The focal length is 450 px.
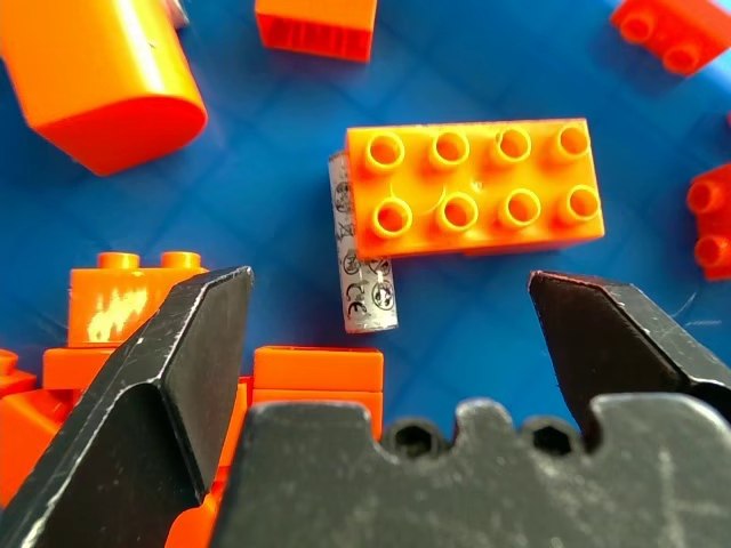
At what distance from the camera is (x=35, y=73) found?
3.41 inches

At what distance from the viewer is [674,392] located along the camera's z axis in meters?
0.06

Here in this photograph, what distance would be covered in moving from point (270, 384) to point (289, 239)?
37 millimetres

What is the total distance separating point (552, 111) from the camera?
12.8 centimetres

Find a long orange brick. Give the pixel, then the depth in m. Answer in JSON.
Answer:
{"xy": [473, 190], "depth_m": 0.100}

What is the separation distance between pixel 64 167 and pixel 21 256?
25mm

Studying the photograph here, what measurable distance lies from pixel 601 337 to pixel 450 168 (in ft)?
0.15

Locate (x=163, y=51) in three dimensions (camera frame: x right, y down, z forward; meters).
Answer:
(-0.042, -0.047, 0.095)

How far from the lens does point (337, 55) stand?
0.405 feet

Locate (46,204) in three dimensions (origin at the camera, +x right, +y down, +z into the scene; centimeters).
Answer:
(-8.0, -1.8, 11.4)

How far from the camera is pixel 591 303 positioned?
0.262 feet

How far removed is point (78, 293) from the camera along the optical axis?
9.7cm

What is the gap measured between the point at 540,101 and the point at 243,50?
0.277 feet

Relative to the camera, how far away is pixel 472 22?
0.13 m

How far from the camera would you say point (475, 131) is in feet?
0.33

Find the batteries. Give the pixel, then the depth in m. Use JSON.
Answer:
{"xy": [363, 274], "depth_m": 0.104}
